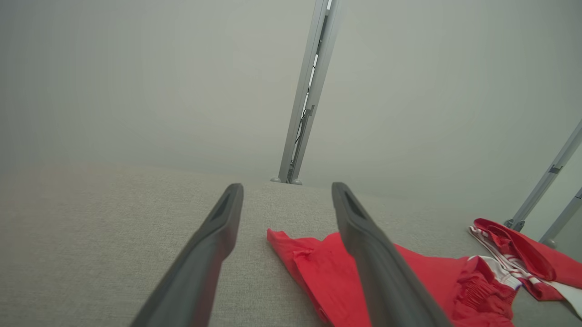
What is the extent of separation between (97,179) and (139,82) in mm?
383

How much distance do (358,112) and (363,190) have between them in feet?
0.968

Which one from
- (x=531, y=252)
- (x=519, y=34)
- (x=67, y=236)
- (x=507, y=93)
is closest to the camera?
(x=67, y=236)

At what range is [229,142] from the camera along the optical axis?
0.699 m

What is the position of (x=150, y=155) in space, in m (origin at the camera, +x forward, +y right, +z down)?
(0.688, -0.437, -0.063)

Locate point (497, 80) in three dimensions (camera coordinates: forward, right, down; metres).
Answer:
(0.694, 0.680, -0.313)

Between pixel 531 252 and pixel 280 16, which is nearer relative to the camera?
pixel 531 252

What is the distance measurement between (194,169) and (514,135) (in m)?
1.148

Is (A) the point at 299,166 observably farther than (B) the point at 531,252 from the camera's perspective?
Yes

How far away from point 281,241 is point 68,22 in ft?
2.492

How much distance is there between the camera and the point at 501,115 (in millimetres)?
747

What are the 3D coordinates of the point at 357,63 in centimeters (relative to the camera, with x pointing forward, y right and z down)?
(64.3, 19.7, -32.6)

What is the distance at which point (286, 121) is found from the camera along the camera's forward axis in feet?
2.264

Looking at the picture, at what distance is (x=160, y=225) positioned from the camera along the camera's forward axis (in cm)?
27.2

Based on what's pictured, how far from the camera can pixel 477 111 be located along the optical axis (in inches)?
28.95

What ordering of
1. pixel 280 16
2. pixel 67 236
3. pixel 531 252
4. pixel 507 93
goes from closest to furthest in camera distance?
pixel 67 236 < pixel 531 252 < pixel 280 16 < pixel 507 93

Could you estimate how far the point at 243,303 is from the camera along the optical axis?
208mm

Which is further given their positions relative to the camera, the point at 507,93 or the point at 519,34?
the point at 507,93

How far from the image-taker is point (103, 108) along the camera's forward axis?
2.017 ft

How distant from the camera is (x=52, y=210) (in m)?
0.262

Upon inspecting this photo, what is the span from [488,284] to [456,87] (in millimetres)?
687

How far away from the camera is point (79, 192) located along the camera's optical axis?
0.995ft

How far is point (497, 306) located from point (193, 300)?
32.1 centimetres
